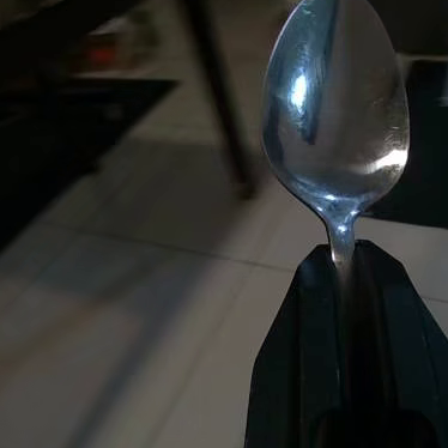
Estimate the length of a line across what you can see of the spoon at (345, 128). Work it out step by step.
Real size: about 3.9 cm
Edge pixels: (262, 128), (409, 128)
Apparent size = 409 - 262 = 147 px
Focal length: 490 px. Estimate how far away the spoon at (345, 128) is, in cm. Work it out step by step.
Depth = focal length * real size / apparent size = 490 * 3.9 / 147 = 13.0 cm
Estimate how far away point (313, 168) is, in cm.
11.9
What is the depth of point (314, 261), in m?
0.096
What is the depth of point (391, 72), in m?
0.127
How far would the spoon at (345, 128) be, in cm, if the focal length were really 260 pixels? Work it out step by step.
Depth = focal length * real size / apparent size = 260 * 3.9 / 147 = 6.9 cm
